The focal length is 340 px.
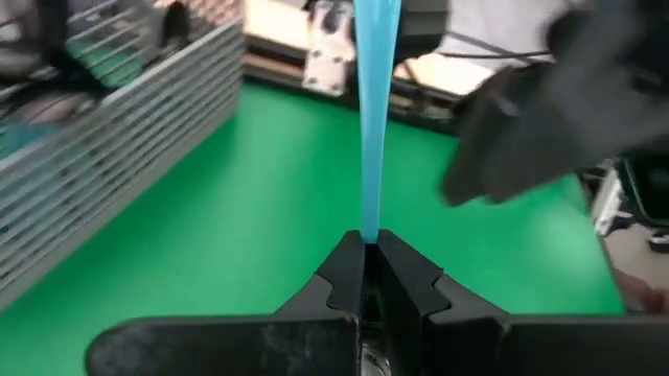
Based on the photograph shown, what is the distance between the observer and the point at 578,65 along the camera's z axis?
0.111m

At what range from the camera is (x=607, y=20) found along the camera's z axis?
10.9 cm

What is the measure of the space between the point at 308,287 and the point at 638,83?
13.1 centimetres

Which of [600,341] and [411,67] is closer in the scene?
[600,341]

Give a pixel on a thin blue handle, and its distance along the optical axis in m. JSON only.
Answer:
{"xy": [373, 115], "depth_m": 0.087}

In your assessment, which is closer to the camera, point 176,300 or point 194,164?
point 176,300

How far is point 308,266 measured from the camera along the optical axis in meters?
0.342

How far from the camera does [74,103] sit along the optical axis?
0.209 meters

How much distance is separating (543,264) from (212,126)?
1.440 ft

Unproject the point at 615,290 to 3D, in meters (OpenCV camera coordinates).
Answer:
(0.369, 0.132, 0.444)

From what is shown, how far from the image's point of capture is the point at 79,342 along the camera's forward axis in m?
0.260

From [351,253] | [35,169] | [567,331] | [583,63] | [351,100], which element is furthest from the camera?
[351,100]

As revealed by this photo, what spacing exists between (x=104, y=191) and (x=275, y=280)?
0.165m

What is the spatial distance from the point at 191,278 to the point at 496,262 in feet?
1.122

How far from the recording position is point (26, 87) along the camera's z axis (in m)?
0.199

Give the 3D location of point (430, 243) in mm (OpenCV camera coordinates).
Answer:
(109, 62, 397)

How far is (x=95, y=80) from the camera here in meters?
0.220

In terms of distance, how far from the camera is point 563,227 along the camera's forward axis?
0.475 m
